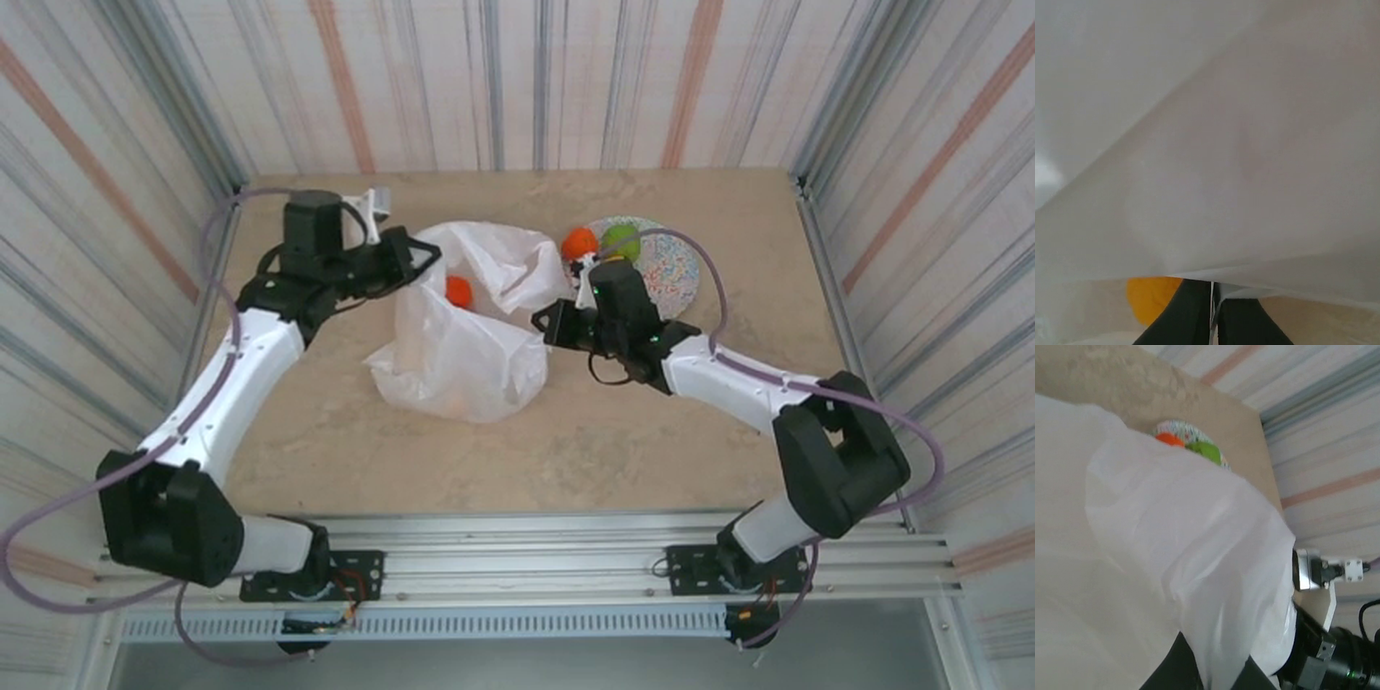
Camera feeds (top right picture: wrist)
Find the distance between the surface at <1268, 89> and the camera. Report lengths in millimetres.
I'd estimate 192 millimetres.
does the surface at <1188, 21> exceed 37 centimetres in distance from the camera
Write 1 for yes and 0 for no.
0
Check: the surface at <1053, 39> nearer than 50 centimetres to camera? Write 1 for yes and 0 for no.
1
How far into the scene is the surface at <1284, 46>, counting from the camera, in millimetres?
Estimated at 189 millimetres.
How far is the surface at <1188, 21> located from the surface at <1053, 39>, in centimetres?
Just about 11.4 centimetres.
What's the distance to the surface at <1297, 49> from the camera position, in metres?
About 0.187 metres.
